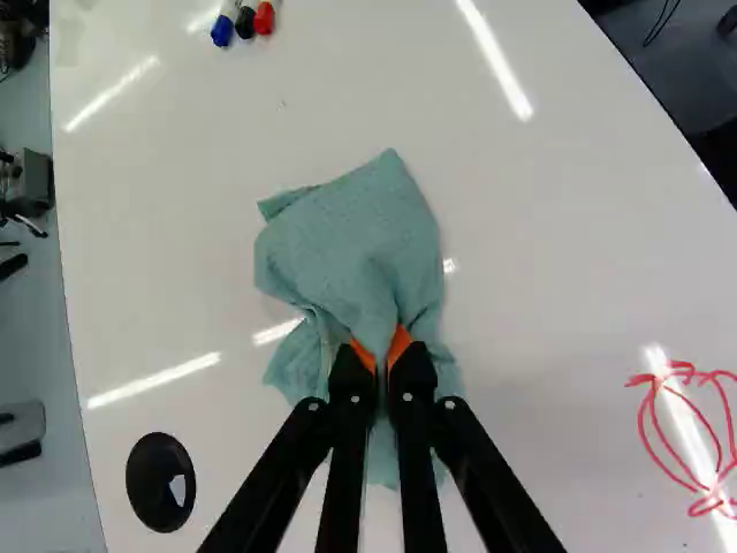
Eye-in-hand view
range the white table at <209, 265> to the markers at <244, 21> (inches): 10.2
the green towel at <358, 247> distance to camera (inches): 8.3
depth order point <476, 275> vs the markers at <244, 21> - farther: markers at <244, 21>
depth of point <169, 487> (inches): 9.9
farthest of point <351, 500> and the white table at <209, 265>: white table at <209, 265>
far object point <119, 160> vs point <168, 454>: point <119, 160>
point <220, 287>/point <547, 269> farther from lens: point <220, 287>
